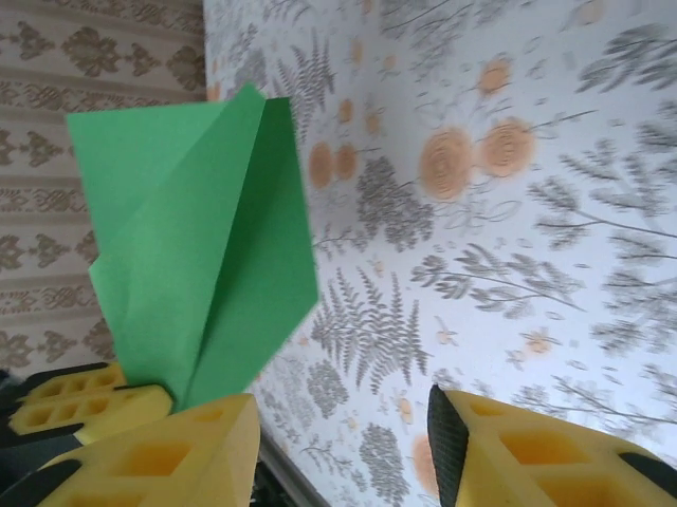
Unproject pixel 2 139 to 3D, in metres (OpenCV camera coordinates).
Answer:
(-0.459, -0.153, 0.553)

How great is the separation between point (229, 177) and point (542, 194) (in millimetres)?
142

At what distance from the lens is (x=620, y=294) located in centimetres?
16.8

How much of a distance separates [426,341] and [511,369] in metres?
0.062

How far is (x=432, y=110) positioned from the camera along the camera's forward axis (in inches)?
9.81

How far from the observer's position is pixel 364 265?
0.319 m

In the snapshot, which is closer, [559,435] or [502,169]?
[559,435]

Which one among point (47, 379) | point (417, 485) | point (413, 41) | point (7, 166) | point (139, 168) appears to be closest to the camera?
point (139, 168)

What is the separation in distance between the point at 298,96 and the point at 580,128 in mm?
275

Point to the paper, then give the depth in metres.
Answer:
(201,264), 0.171 metres

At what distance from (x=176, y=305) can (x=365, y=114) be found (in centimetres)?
19.9

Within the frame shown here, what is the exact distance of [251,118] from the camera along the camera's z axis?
0.145 metres

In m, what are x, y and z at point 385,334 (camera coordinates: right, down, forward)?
(0.032, 0.059, 0.303)

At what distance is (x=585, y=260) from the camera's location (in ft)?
0.586

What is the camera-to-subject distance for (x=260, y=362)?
20.9 centimetres

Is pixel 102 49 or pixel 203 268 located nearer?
pixel 203 268

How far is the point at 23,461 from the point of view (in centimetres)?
17.0

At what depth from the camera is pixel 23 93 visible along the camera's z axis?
560 millimetres
